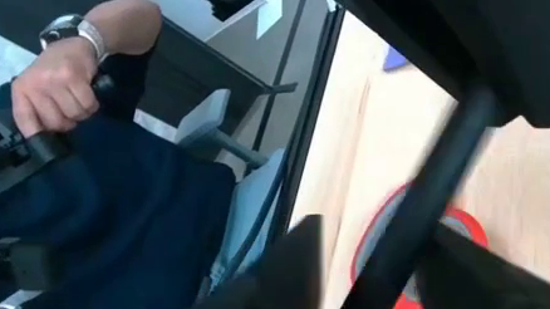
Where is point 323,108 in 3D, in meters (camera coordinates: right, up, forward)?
(0.039, 0.036, 0.321)

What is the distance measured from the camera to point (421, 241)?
0.262 feet

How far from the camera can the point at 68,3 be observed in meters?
1.79

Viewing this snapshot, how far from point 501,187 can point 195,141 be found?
881 mm

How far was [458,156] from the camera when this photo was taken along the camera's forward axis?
77mm

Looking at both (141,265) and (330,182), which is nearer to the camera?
(330,182)

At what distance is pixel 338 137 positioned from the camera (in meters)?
0.29

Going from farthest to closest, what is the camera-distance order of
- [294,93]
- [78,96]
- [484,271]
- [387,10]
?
[294,93]
[78,96]
[387,10]
[484,271]

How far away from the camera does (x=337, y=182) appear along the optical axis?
10.63 inches

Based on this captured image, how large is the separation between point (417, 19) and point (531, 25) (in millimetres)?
26

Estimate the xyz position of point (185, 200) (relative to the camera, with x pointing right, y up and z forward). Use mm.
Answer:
(-165, -87, 794)

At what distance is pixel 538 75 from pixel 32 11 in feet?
6.75

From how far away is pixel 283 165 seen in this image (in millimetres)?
332

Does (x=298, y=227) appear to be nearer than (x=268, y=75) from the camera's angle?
Yes

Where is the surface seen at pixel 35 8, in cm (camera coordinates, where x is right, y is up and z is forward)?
(-94.6, 58.5, 177.2)

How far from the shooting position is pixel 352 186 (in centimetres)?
25.8

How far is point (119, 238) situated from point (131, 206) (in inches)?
2.22

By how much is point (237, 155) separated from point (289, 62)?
127.0 cm

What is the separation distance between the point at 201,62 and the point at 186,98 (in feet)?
0.67

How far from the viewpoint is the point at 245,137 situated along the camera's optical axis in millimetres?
2244

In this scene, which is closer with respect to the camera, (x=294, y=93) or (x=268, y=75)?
(x=294, y=93)

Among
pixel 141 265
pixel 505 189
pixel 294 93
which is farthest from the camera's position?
pixel 294 93

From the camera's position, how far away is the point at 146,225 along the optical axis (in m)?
0.73
